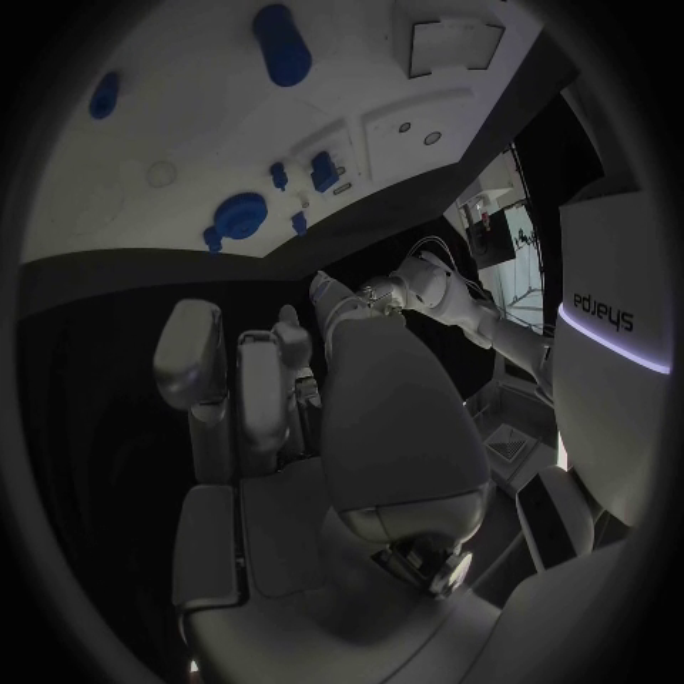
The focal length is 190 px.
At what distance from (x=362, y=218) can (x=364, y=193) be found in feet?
0.405

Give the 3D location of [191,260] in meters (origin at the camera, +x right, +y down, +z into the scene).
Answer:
(-0.203, -0.092, 0.216)

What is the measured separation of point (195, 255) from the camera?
213 millimetres

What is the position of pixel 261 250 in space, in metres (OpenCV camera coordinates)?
(-0.136, -0.134, 0.320)

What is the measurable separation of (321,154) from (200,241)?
0.164 m

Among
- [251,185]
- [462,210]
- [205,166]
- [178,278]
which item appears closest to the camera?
[205,166]

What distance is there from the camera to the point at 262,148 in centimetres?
11.8

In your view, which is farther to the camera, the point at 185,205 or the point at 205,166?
the point at 185,205

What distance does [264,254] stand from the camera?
346 mm

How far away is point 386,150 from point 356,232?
0.310 metres

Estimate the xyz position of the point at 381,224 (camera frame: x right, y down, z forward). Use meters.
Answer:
(0.119, -0.250, 0.469)

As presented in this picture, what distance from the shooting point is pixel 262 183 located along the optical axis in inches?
6.25

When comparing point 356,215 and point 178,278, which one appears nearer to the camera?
point 178,278

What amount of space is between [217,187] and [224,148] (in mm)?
40

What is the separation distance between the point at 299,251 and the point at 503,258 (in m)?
1.685

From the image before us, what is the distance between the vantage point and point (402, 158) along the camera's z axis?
0.626 ft

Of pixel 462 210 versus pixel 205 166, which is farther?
pixel 462 210

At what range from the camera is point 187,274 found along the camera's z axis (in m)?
0.243

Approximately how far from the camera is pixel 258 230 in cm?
24.8

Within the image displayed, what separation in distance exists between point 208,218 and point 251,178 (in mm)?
62

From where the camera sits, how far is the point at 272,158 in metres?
0.134

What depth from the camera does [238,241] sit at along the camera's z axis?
24.9cm

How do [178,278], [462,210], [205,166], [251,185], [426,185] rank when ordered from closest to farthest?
[205,166]
[251,185]
[178,278]
[426,185]
[462,210]
